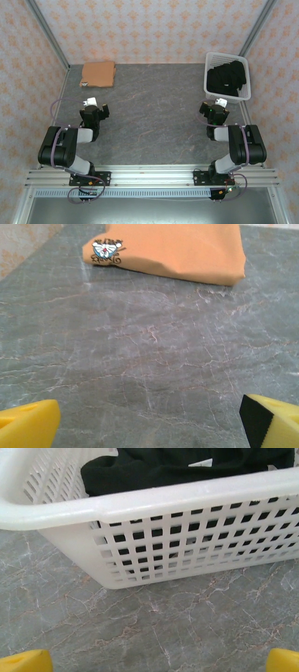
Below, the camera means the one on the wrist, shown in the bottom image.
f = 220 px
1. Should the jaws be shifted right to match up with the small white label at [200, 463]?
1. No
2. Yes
2.
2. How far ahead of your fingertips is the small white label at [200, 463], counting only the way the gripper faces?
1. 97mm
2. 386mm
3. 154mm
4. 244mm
3.
